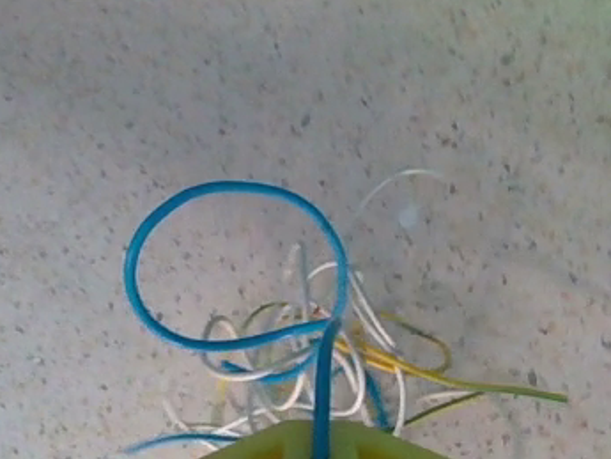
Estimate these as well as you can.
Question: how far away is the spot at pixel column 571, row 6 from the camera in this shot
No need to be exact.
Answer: Roughly 0.25 meters.

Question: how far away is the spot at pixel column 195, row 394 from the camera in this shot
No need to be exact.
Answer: Roughly 0.28 meters.

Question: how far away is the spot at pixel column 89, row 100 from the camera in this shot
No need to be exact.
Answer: Roughly 0.35 meters.

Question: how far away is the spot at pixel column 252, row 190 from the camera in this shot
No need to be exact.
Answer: Roughly 0.29 meters.

